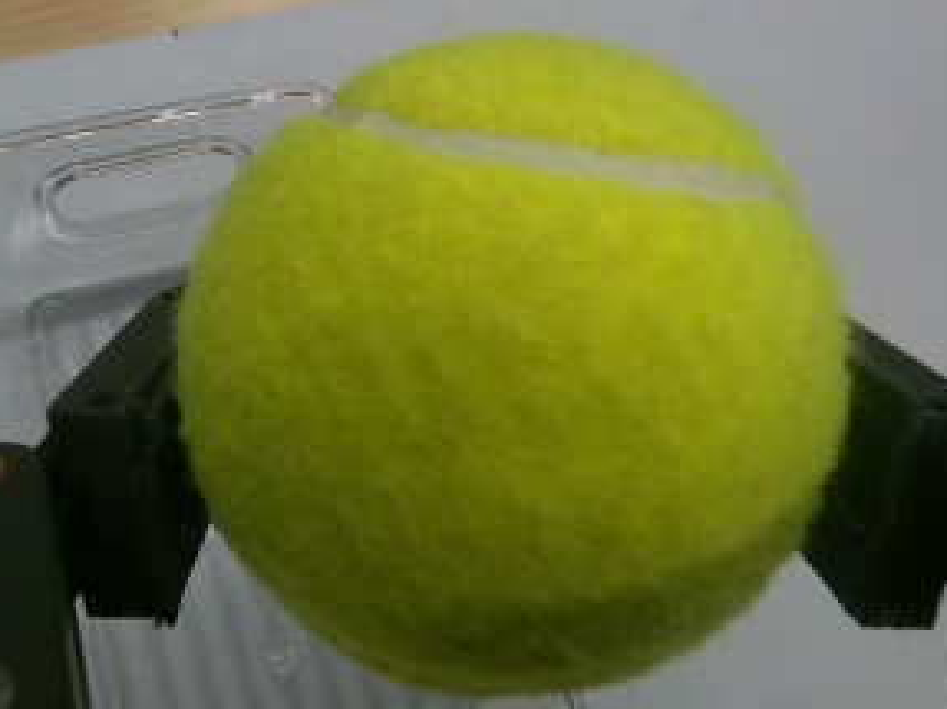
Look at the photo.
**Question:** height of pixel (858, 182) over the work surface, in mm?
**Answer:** 0mm

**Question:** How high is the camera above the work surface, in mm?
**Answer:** 224mm

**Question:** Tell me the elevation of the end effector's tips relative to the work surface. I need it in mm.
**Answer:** 124mm

